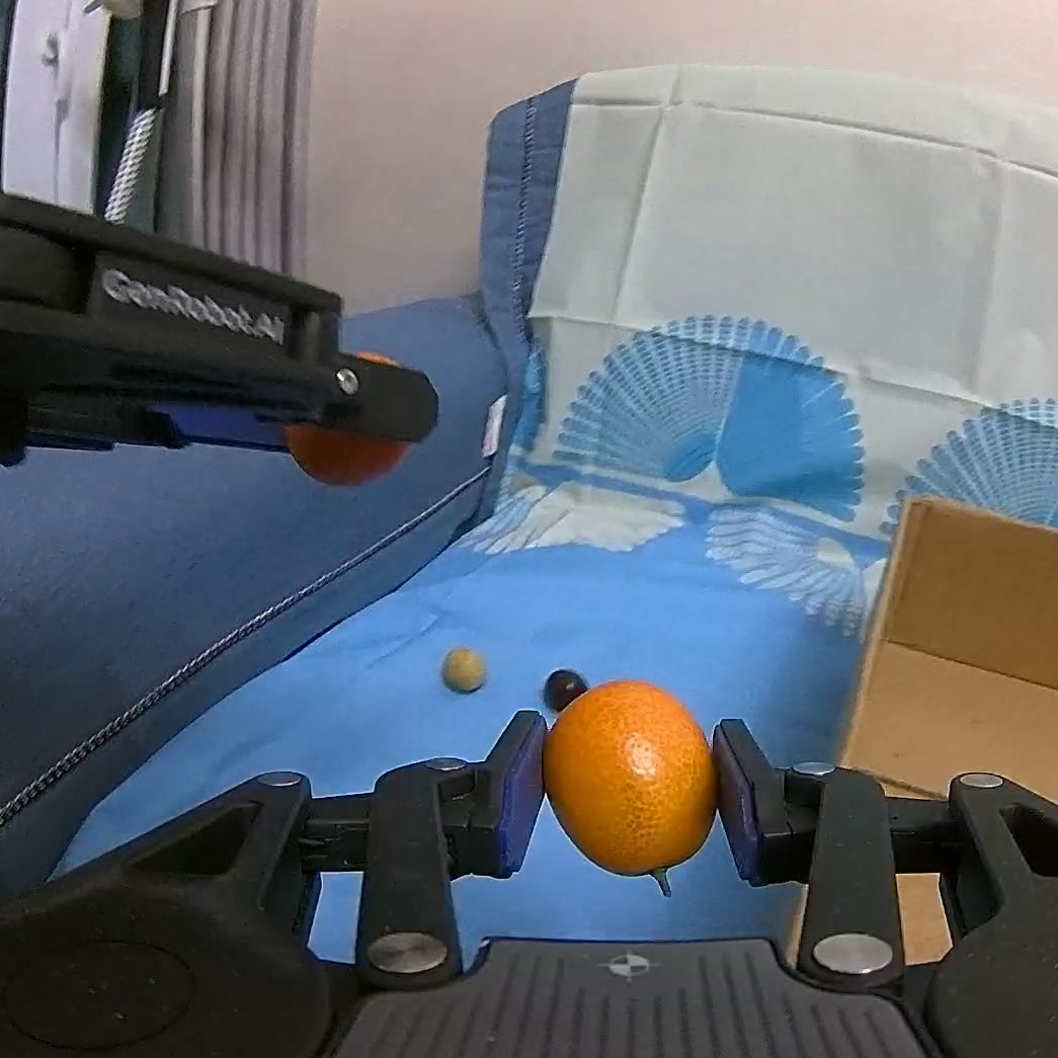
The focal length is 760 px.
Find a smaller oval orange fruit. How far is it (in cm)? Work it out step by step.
Position in the image: (630, 779)
Edge pixels: (556, 720), (706, 836)
Size in pixels = sqrt((706 - 556)^2 + (836 - 720)^2) = 190 px
Actual size ≈ 3.3 cm
Depth = focal length * actual size / size in pixels = 760 * 3.3 / 190 = 13.2 cm
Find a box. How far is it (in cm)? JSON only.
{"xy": [1052, 660], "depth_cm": 42.3}
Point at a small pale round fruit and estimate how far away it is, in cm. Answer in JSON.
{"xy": [462, 669], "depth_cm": 43.5}
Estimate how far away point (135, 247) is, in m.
0.08
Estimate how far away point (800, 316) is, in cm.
60.8
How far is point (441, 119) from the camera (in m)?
0.83
